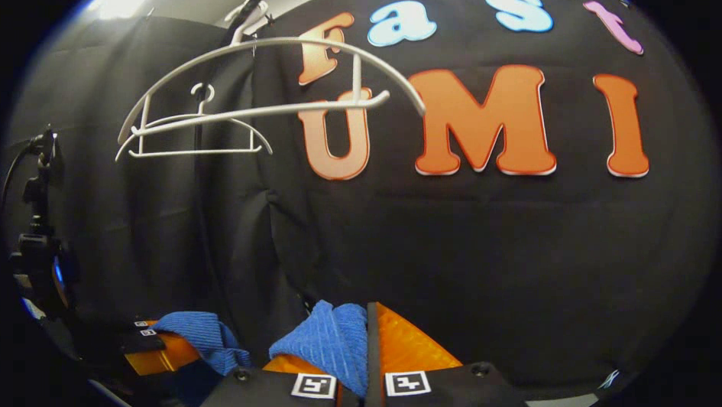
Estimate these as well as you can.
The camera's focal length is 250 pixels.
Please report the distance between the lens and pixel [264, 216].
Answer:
Roughly 97 cm
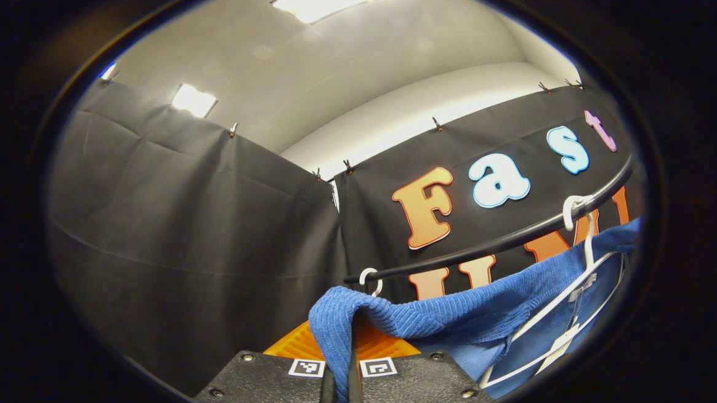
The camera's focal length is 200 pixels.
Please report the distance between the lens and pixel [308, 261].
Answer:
Roughly 68 cm
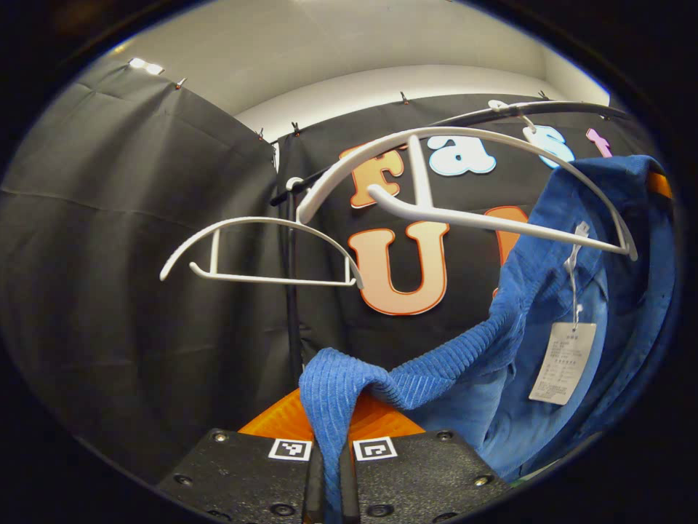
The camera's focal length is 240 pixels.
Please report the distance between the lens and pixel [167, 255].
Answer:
Roughly 43 cm
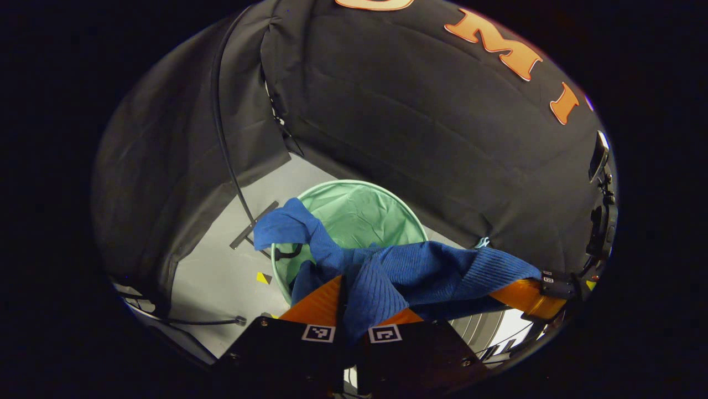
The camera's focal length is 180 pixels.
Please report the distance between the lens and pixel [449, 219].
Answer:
Roughly 87 cm
